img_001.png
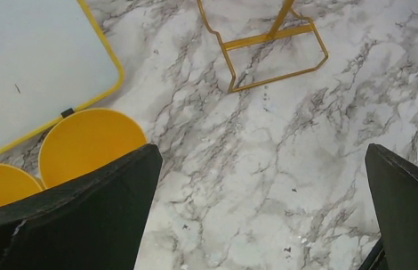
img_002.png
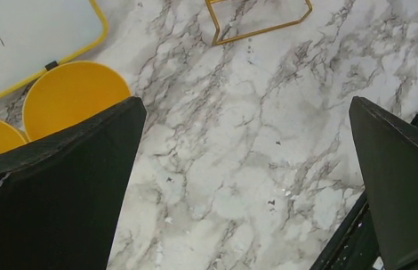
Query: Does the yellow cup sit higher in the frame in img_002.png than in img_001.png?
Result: yes
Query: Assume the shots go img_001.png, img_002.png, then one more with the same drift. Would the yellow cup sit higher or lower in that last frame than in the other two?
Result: higher
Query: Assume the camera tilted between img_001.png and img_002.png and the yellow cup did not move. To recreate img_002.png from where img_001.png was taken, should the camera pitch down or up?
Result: down
